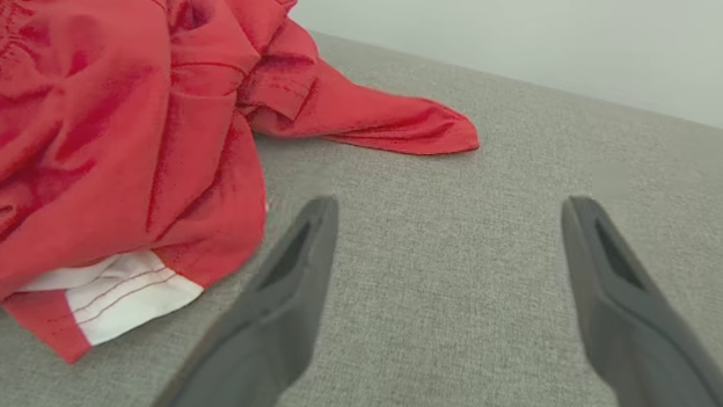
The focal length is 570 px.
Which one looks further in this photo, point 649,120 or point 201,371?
point 649,120

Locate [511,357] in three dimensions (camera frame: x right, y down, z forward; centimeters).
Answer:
(5.7, 5.9, 21.5)

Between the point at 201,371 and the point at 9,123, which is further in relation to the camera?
the point at 9,123

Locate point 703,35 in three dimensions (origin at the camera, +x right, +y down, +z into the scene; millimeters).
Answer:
(341, -167, 514)

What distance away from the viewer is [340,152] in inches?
11.80

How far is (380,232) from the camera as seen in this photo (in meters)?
0.258

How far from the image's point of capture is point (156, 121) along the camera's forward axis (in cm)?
20.1

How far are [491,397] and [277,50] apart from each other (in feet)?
0.608

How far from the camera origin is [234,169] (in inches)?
9.52

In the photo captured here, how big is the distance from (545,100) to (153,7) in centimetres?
26.7

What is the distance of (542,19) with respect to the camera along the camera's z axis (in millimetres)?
541

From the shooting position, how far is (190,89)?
225 mm

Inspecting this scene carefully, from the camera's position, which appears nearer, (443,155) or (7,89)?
(7,89)

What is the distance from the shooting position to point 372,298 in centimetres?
23.1

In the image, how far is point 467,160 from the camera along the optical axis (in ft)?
1.003

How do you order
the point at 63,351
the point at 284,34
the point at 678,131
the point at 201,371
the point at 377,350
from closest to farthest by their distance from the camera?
the point at 201,371 → the point at 63,351 → the point at 377,350 → the point at 284,34 → the point at 678,131

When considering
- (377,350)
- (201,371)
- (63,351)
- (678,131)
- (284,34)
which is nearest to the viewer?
(201,371)

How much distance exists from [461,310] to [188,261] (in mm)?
107

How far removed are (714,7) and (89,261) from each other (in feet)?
1.849

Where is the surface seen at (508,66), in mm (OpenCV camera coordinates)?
(154, -145, 579)

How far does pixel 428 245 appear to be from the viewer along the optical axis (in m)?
0.254

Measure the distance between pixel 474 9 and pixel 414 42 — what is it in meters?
0.073

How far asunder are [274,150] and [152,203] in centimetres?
9.9
